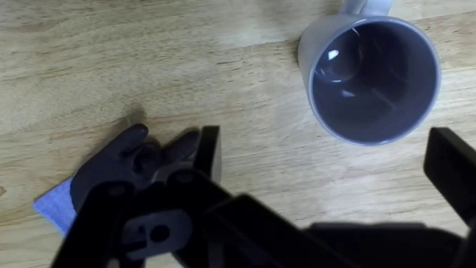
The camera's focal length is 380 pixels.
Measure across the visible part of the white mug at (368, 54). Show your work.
Actual span ~ 7.7 cm
Edges: (304, 86), (420, 30)
Apparent span = sqrt((420 - 304)**2 + (86 - 30)**2) = 129 px
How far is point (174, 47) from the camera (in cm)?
36.4
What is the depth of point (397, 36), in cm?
27.0
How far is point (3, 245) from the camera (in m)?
0.43
